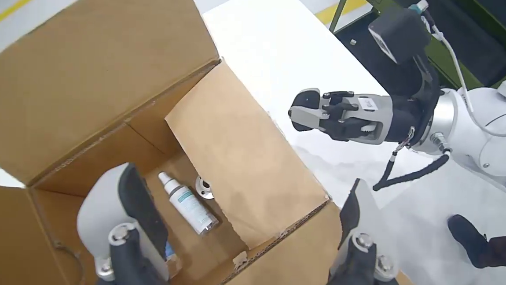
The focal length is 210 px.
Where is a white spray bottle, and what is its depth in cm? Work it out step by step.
Position in the image: (188, 205)
Edges: (176, 209), (194, 193)
Size in the image = √((194 − 176)² + (209 − 193)²) = 24 px
True size ≈ 4.1 cm
Distance = focal length × true size / size in the image = 210 × 4.1 / 24 = 35.9 cm
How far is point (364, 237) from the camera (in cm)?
8.4
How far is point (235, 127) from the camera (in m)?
0.264
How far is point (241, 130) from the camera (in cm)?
26.1
